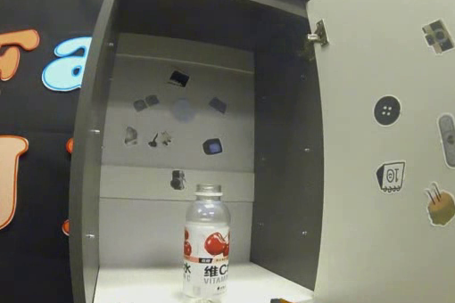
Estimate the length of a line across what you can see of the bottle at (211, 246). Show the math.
Physical size ≈ 6.2 cm
Edge pixels: (183, 245), (229, 247)
Apparent size = √((229 − 183)² + (247 − 245)²) = 46 px
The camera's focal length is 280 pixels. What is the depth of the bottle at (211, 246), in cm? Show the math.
Distance = focal length × physical size / apparent size = 280 × 6.2 / 46 = 37.7 cm
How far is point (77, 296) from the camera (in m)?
0.280
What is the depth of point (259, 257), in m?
0.590
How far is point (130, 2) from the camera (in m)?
0.427
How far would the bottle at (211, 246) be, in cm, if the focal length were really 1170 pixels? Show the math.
Distance = focal length × physical size / apparent size = 1170 × 6.2 / 46 = 157.7 cm
